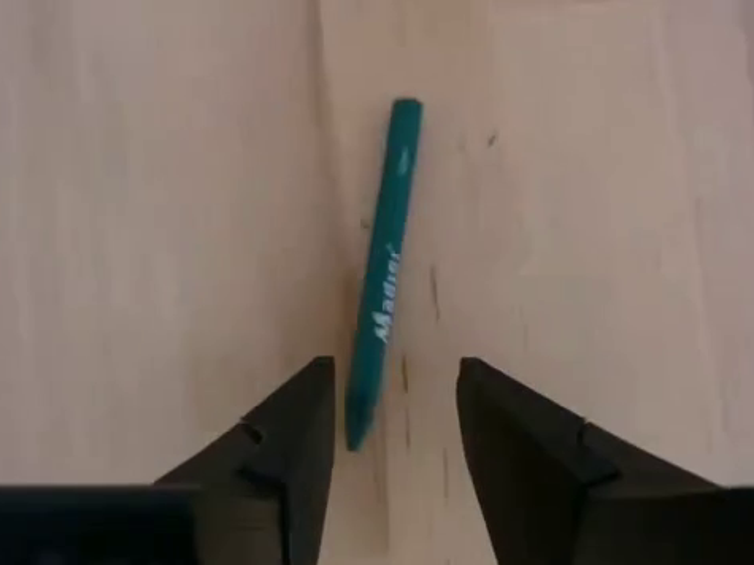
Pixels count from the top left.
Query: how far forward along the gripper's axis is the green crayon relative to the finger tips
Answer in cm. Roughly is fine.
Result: 2 cm
